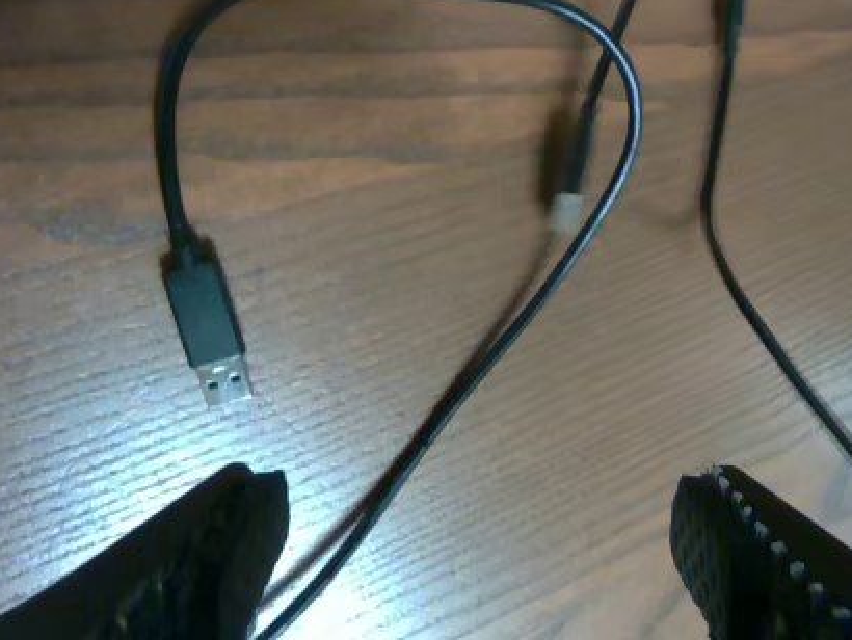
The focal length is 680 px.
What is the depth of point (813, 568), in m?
0.07
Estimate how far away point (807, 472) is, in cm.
32.4
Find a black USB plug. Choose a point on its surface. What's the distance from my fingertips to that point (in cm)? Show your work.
Where the fingertips would meet: at (476, 505), depth ~ 9.5 cm
Black USB plug: at (194, 275), depth ~ 18.3 cm
Forward = object depth - fingertip depth = 18.3 - 9.5 = 8.8 cm
Right of the fingertips ~ -7.7 cm
Down from the fingertips ~ -3.1 cm
Total distance = sqrt(forward**2 + right**2 + down**2) = sqrt(8.8**2 + (-7.7)**2 + (-3.1)**2) = 12.1 cm
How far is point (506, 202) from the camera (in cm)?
22.9
